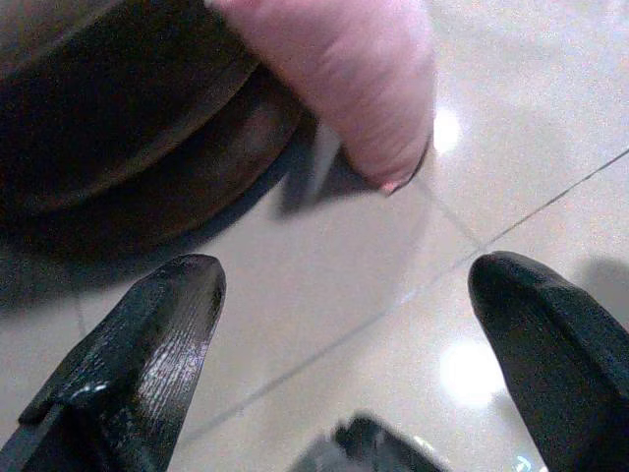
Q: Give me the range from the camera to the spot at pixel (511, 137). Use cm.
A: 60.6
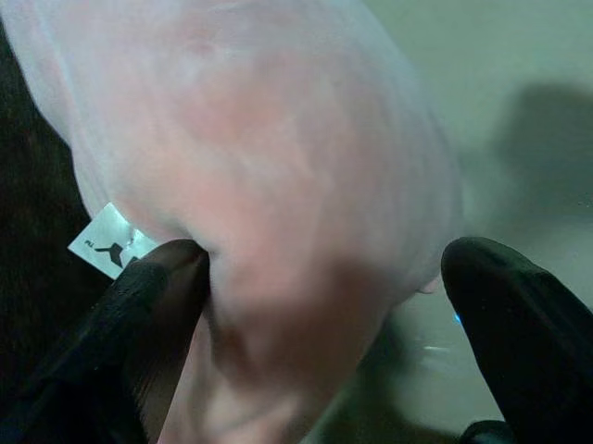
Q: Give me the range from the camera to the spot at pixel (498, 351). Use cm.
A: 8.0
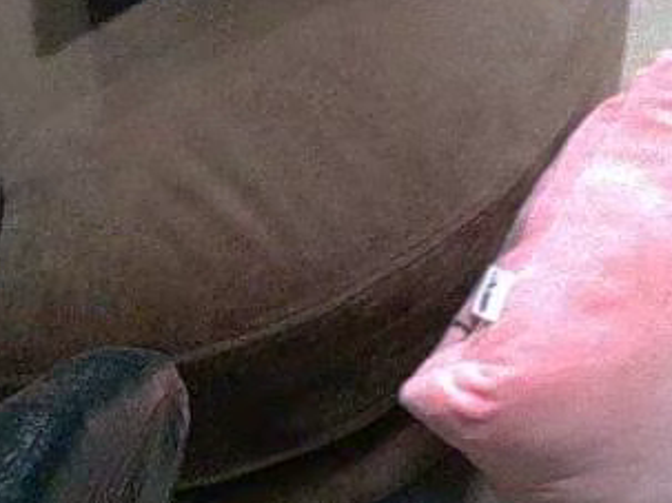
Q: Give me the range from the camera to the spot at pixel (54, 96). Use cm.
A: 60.4
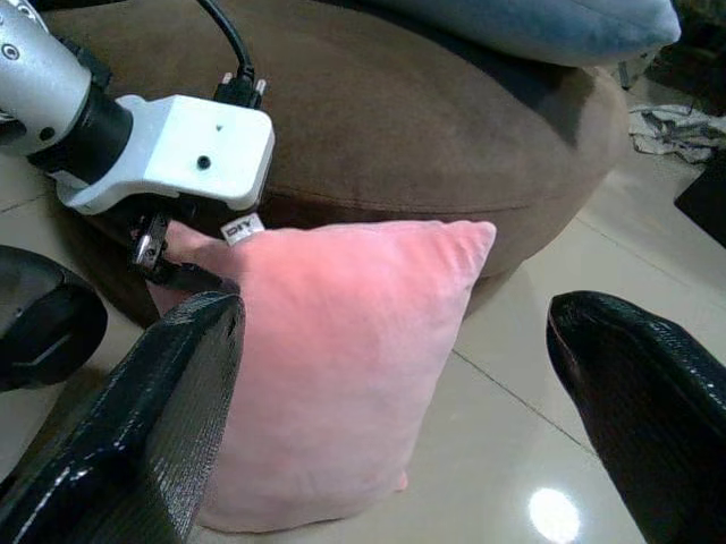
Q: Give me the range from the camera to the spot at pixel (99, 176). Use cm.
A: 21.5
